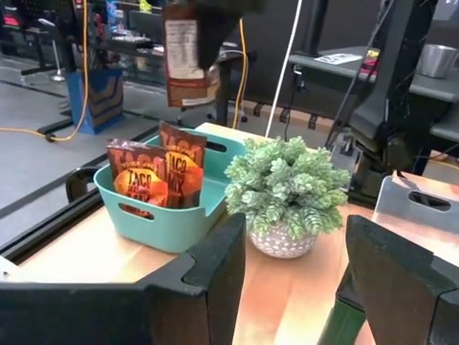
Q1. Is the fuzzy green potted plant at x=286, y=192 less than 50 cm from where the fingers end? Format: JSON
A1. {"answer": true}

